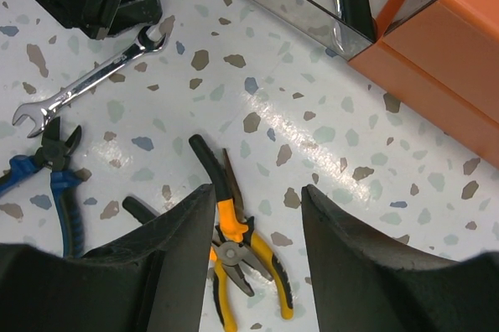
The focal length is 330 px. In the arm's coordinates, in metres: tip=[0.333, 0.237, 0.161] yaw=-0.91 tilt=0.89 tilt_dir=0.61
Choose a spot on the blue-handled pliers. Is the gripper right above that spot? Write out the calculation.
Blue-handled pliers: pixel (54, 152)
Going straight down, the gripper lands at: (248, 173)
Error right in the image ≈ -0.161 m
Error up in the image ≈ 0.019 m
Image right, in the arm's axes = (cos(yaw), sin(yaw)) = (cos(-0.91), sin(-0.91)) = (0.614, -0.790)
Image up, in the arm's axes = (-sin(yaw), cos(yaw)) = (0.790, 0.614)
Move = error right × image right + error up × image up = -0.161 × (0.614, -0.790) + 0.019 × (0.790, 0.614) = (-0.084, 0.139) m
New position = tip + move = (0.333, 0.237) + (-0.084, 0.139) = (0.249, 0.376) m
Length of the move = √((-0.084)² + 0.139²) = 0.162 m
Lined up (within 0.02 m)? 0.162 ≥ 0.02, so no
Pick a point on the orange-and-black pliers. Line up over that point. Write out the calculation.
Orange-and-black pliers: pixel (235, 229)
Going straight down, the gripper lands at: (248, 173)
Error right in the image ≈ -0.012 m
Error up in the image ≈ -0.045 m
Image right, in the arm's axes = (cos(yaw), sin(yaw)) = (cos(-0.91), sin(-0.91)) = (0.614, -0.790)
Image up, in the arm's axes = (-sin(yaw), cos(yaw)) = (0.790, 0.614)
Move = error right × image right + error up × image up = -0.012 × (0.614, -0.790) + (-0.045) × (0.790, 0.614) = (-0.043, -0.018) m
New position = tip + move = (0.333, 0.237) + (-0.043, -0.018) = (0.290, 0.219) m
Length of the move = √((-0.043)² + (-0.018)²) = 0.047 m
Lined up already (within 0.02 m)? 0.047 ≥ 0.02, so no
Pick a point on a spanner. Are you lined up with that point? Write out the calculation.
Spanner: pixel (41, 112)
Going straight down, the gripper lands at: (248, 173)
Error right in the image ≈ -0.181 m
Error up in the image ≈ 0.053 m
Image right, in the arm's axes = (cos(yaw), sin(yaw)) = (cos(-0.91), sin(-0.91)) = (0.614, -0.790)
Image up, in the arm's axes = (-sin(yaw), cos(yaw)) = (0.790, 0.614)
Move = error right × image right + error up × image up = -0.181 × (0.614, -0.790) + 0.053 × (0.790, 0.614) = (-0.069, 0.176) m
New position = tip + move = (0.333, 0.237) + (-0.069, 0.176) = (0.264, 0.413) m
Length of the move = √((-0.069)² + 0.176²) = 0.189 m
Lined up (within 0.02 m)? 0.189 ≥ 0.02, so no
